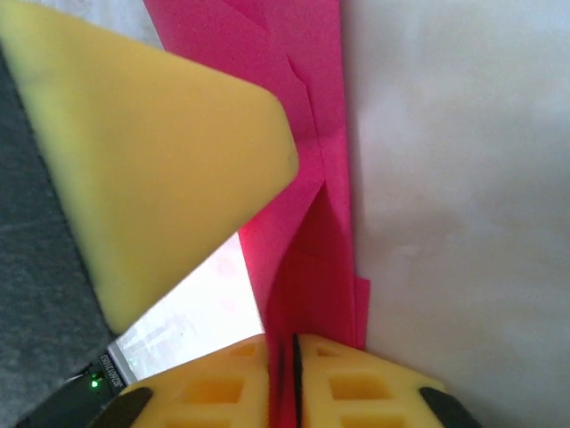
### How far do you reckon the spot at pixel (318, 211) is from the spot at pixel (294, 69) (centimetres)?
Approximately 3.1 cm.

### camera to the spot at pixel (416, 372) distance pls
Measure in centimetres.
Depth: 6.9 cm.

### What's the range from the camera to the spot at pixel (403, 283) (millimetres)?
Depth: 70 mm.

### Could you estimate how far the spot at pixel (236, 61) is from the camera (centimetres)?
Estimated at 8.9 cm.

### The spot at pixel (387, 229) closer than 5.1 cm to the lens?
No

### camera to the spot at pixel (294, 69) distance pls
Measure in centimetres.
The camera is 7.5 cm from the spot at pixel (294, 69).

